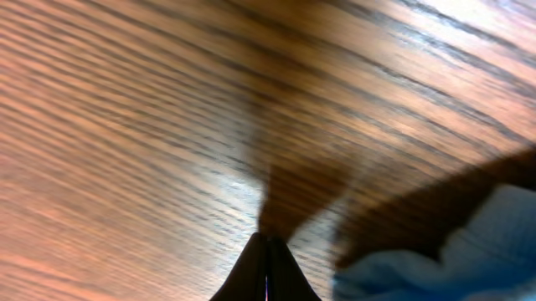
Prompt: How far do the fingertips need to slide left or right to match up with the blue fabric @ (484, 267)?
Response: 2.6 inches right to line up with the blue fabric @ (484, 267).

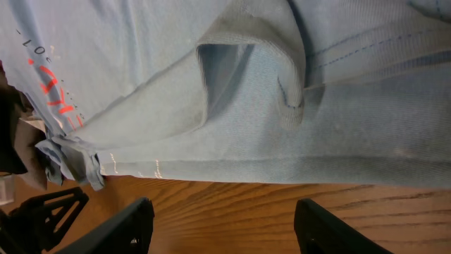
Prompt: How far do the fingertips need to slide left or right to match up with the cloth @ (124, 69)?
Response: 3.9 inches left to line up with the cloth @ (124, 69).

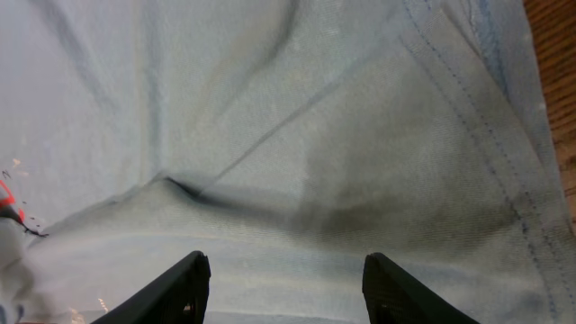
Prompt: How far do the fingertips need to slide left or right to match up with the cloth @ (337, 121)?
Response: 0.9 inches right to line up with the cloth @ (337, 121).

